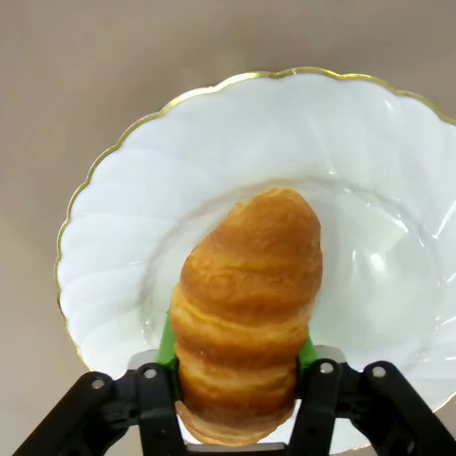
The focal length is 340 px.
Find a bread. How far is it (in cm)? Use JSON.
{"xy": [248, 304], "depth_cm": 9.8}
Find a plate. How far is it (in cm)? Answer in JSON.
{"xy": [408, 190], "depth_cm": 11.0}
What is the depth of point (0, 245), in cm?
16.0
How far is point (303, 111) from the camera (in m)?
0.101
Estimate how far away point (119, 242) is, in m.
0.134
